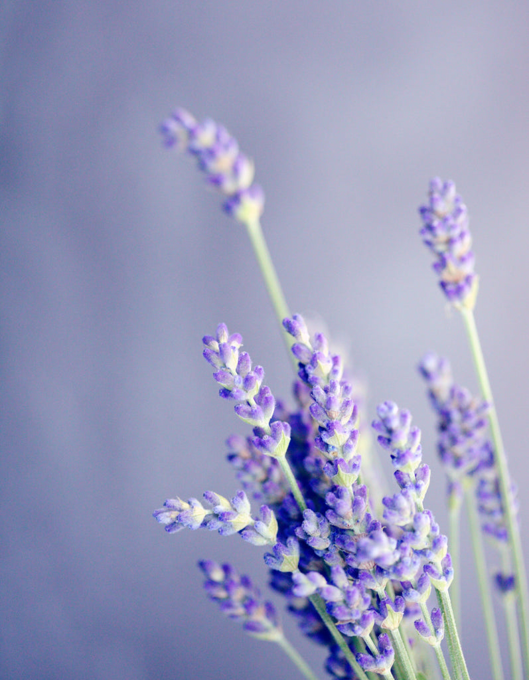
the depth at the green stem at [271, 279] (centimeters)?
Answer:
~24.8 centimeters
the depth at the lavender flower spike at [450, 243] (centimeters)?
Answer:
~25.4 centimeters
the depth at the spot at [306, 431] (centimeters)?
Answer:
~26.3 centimeters
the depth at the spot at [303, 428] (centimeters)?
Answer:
~26.4 centimeters
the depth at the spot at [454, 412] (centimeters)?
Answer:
~27.9 centimeters
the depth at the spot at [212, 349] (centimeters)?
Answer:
~23.1 centimeters
